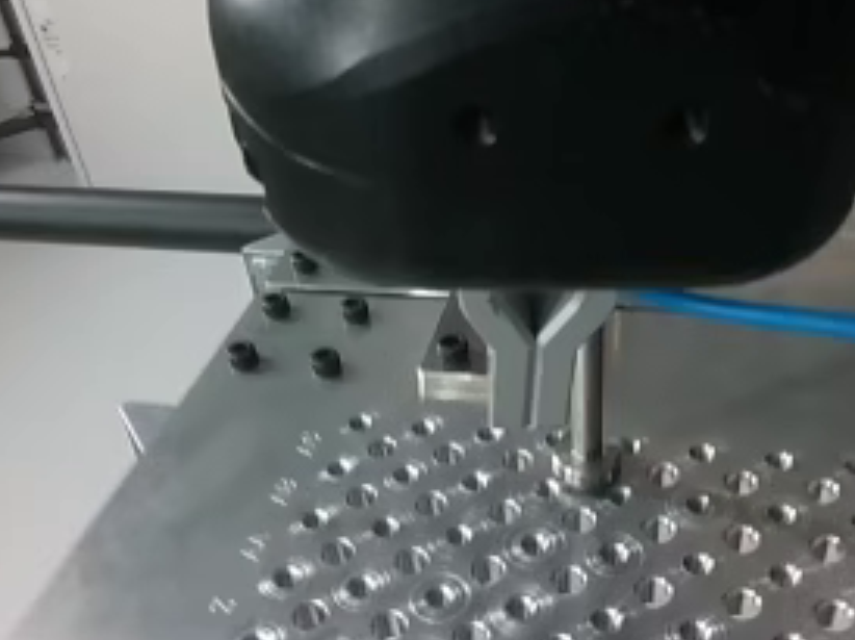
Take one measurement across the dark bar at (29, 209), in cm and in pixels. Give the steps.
Actual span ≈ 2.6 cm
Edge pixels: (28, 237), (30, 187)
Apparent span = √((30 − 28)² + (237 − 187)²) = 50 px
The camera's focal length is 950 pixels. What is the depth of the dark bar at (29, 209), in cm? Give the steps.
Distance from the camera = focal length × actual span ÷ apparent span = 950 × 2.6 ÷ 50 = 49.4 cm
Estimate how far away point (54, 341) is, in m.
1.591
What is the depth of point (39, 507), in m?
1.295
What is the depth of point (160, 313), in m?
1.630
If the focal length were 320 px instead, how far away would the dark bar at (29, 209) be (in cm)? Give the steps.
Distance from the camera = focal length × actual span ÷ apparent span = 320 × 2.6 ÷ 50 = 16.6 cm
